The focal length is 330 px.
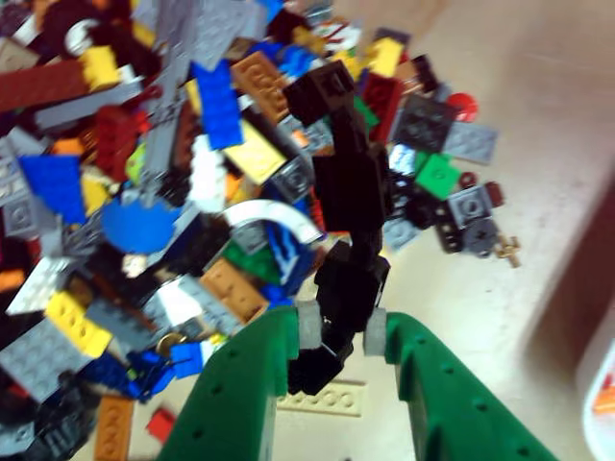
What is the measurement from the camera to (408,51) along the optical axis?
0.202 m

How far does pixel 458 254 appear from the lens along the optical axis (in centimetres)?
20.5

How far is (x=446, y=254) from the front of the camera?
206 millimetres

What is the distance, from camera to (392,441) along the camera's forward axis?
213mm

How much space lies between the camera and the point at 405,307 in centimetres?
20.9

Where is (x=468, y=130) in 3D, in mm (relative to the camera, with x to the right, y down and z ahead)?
(95, -61, 195)

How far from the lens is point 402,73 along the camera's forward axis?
7.67 inches

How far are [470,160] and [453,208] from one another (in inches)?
1.19

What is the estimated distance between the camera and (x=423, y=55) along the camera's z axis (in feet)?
0.659

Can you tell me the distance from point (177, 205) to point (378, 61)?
138 millimetres

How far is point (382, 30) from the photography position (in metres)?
0.206

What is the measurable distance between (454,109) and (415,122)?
0.074 ft

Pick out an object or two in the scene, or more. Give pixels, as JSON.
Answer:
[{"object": "tan plate", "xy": [322, 398]}]

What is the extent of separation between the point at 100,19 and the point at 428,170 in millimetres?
203

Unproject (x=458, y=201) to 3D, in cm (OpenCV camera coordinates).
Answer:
(9.1, -2.0, 19.8)
